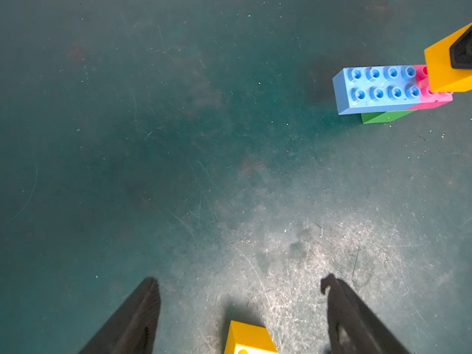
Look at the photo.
Physically, the blue brick at (370, 90) is about 6.4 cm in length.
Judging by eye, the blue brick at (370, 90) is 20.5 cm from the camera.
The z-distance from the camera to the yellow brick at (447, 80) is 17.7 cm.
